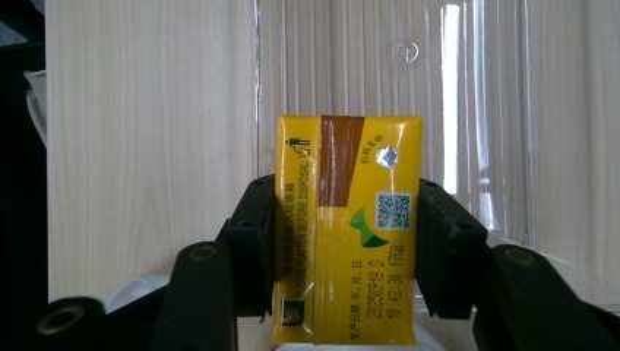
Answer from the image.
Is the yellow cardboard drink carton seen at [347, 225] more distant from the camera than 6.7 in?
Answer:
nope
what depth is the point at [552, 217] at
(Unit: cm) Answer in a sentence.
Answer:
The point at [552, 217] appears at a camera distance of 19.3 cm.
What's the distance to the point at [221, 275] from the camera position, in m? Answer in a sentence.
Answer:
From the viewpoint of this photo, the point at [221, 275] is 0.059 m away.
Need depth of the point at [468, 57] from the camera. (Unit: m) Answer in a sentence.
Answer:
The depth of the point at [468, 57] is 0.196 m.
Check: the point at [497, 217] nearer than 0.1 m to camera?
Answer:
nope
